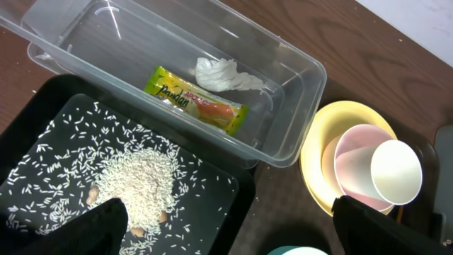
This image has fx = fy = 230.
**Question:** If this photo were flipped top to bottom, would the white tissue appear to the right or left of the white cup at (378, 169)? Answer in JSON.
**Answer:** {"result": "left"}

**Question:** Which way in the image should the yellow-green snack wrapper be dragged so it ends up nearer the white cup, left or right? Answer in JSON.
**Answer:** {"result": "right"}

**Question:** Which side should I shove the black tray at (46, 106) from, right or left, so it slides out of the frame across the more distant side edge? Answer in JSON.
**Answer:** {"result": "left"}

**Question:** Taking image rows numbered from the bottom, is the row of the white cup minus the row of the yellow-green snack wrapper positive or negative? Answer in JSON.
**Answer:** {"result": "negative"}

